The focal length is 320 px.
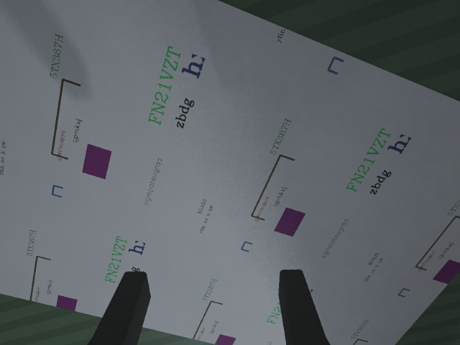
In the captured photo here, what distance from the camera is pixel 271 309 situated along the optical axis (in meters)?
0.222

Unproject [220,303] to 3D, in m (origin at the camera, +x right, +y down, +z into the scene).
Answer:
(-0.007, 0.089, 0.219)

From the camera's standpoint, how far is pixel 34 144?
0.168 meters

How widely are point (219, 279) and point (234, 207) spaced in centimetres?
5.5

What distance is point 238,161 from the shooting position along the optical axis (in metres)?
0.174

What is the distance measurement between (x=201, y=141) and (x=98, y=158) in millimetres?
55

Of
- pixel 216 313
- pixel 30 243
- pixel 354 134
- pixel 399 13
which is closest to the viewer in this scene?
pixel 399 13

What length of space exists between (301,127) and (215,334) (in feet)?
0.530

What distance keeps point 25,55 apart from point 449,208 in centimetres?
23.7

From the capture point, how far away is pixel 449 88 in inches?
6.23

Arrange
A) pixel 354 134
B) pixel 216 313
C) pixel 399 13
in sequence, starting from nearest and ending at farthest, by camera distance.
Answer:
1. pixel 399 13
2. pixel 354 134
3. pixel 216 313

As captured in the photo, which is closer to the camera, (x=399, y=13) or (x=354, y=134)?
(x=399, y=13)

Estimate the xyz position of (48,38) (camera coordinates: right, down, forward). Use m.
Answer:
(-0.081, -0.060, 0.146)

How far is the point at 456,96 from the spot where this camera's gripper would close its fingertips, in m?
0.148

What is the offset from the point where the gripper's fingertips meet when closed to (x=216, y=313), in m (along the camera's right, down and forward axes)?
(-0.002, 0.051, 0.091)

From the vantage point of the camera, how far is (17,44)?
147 mm

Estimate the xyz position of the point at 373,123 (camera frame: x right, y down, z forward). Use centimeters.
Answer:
(7.3, -2.5, 16.5)

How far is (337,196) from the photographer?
184mm

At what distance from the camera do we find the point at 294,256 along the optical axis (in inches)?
7.97

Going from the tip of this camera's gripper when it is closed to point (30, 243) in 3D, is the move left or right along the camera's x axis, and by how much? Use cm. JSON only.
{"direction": "left", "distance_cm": 11.4}

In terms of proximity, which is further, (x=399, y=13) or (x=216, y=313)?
(x=216, y=313)

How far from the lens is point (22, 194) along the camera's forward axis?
18.1cm

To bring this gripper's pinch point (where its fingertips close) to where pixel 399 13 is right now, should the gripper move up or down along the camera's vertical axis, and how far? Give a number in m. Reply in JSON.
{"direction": "up", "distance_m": 0.116}

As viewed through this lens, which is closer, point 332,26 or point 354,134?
point 332,26

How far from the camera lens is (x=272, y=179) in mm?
179

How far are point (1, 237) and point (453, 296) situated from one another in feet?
0.955

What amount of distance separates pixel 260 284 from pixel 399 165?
112mm
